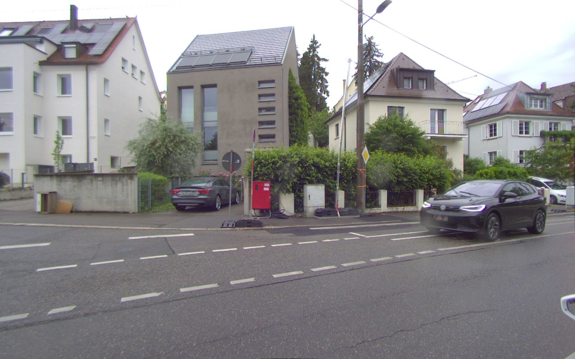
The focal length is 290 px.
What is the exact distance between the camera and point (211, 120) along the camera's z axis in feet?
63.6

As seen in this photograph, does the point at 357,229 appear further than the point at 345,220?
No

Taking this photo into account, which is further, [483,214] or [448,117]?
[448,117]

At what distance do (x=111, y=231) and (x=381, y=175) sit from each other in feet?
35.1

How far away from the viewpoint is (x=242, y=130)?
18709mm

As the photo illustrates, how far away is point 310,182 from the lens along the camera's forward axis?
1150cm

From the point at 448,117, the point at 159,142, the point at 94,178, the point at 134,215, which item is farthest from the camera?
the point at 448,117

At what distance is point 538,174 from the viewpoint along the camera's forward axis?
80.4ft

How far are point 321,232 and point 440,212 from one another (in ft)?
11.7

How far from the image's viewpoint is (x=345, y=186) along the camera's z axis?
12773mm

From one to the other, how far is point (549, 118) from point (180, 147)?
3864 cm

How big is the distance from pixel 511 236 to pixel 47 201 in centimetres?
1596

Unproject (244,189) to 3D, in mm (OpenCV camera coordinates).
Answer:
(-1728, 289, 11265)

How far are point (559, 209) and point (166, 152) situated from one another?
2151 centimetres

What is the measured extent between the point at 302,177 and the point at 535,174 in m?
23.4

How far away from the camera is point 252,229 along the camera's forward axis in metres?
8.52

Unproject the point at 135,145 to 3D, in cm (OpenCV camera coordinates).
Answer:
(-782, -175, 1497)

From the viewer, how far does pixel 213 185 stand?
11840mm

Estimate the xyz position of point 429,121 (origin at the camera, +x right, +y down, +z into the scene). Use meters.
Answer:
(11.22, -4.67, 23.75)

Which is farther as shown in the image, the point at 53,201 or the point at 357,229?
the point at 53,201

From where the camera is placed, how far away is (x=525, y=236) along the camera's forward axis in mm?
8319

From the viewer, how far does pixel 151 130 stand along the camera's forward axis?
50.5 ft

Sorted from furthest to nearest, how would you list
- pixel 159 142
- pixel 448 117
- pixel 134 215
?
pixel 448 117 → pixel 159 142 → pixel 134 215
